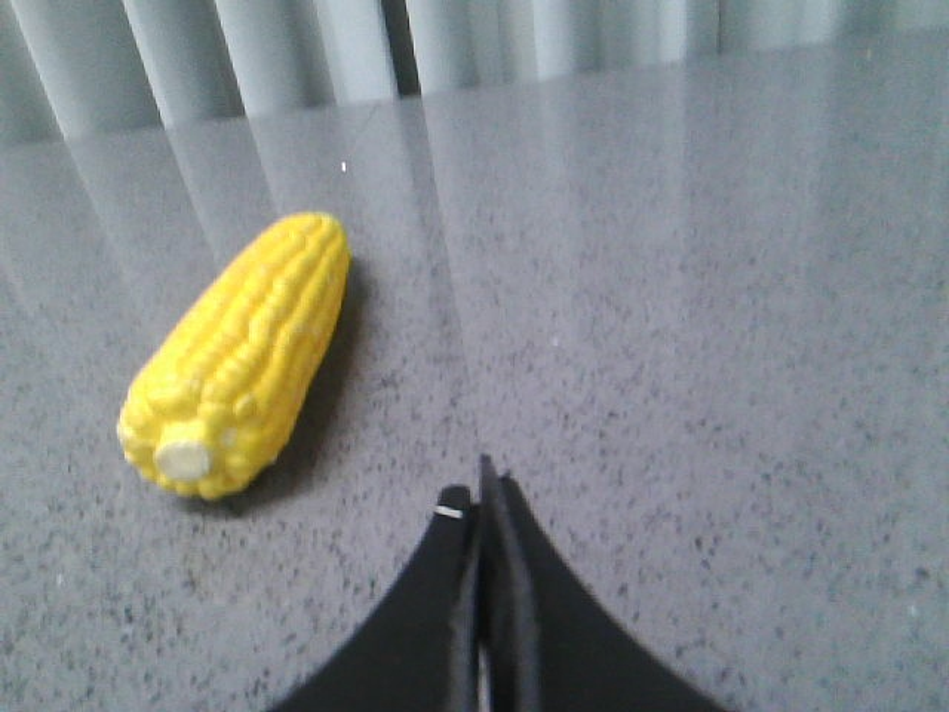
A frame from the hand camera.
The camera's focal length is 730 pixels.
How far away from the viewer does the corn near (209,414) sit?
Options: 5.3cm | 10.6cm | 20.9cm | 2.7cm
20.9cm
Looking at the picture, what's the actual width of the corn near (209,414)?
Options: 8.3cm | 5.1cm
5.1cm
